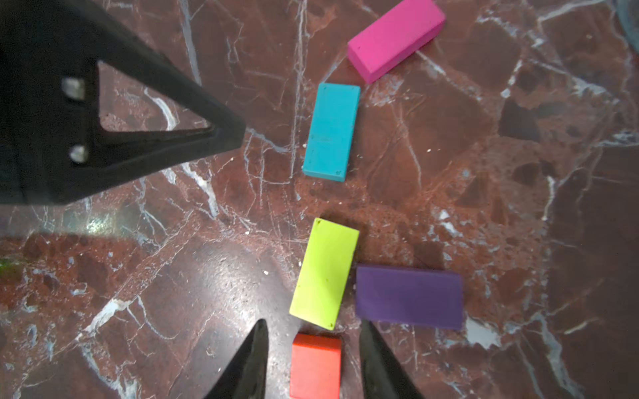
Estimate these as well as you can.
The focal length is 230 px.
[request] How far should the fingers shift up or down, in the wrist frame, to be in line with the teal rectangular building block @ (338,97), in inches? Number only. Use signs: + is down.
[reply] -3.1
[request] Left or right of the claw is the purple block @ (418,297)?
[reply] right
[request] How would the gripper need to translate, in its own coordinates, for its tips to touch the magenta rectangular block @ (411,24), in inches? Number only. Use signs: + is right and down and forward.
[reply] (2.6, -4.7, 4.9)
[request] Does the lime green block @ (320,287) lie closer than 1 in to the tips of the claw? Return a boolean.
[reply] False
[request] Which way should the end effector shift to line up with the teal rectangular building block @ (338,97), left or right?
[reply] right
